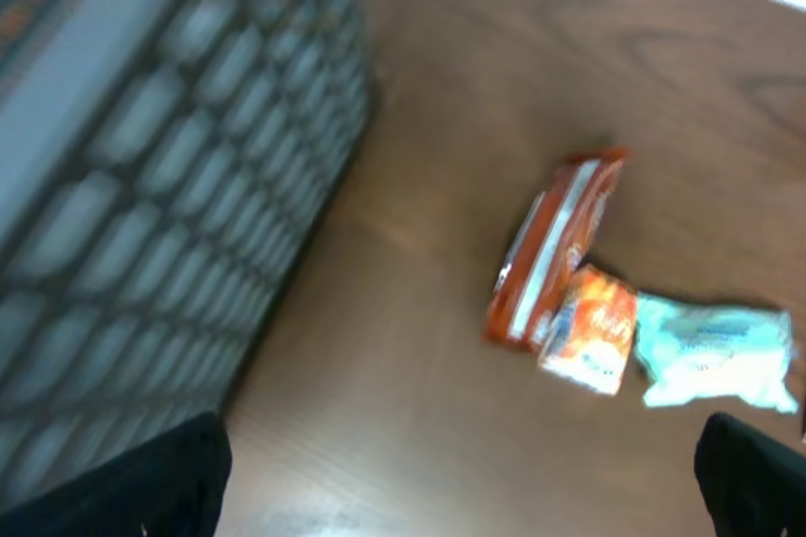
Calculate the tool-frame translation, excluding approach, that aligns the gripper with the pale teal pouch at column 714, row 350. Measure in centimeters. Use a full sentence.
To line the gripper up with the pale teal pouch at column 714, row 350 in its own frame, it should move 17.1 centimeters right and 11.9 centimeters down.
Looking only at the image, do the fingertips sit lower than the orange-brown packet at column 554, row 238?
Yes.
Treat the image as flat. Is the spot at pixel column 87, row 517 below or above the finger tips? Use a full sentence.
The spot at pixel column 87, row 517 appears below the finger tips in the image.
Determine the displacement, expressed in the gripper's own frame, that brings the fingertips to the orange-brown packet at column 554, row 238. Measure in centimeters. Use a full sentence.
In the end effector's own frame, reaching the orange-brown packet at column 554, row 238 takes a move of 6.7 centimeters right, 6.0 centimeters down and 25.0 centimeters forward.
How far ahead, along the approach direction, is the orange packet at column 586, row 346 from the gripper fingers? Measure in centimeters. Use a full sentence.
For the fingertips to be even with the orange packet at column 586, row 346, the arm must advance 20.1 centimeters.
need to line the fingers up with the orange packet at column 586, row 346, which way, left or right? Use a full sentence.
Relative to my fingers, the orange packet at column 586, row 346 is on my right.
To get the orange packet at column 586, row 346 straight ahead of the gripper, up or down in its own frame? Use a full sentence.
In the end effector's frame, the vertical direction toward the orange packet at column 586, row 346 is down.
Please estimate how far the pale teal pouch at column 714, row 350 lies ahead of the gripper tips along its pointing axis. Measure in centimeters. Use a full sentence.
The forward offset of the pale teal pouch at column 714, row 350 from the gripper's fingertips along the gripper's pointing direction is 19.7 centimeters.
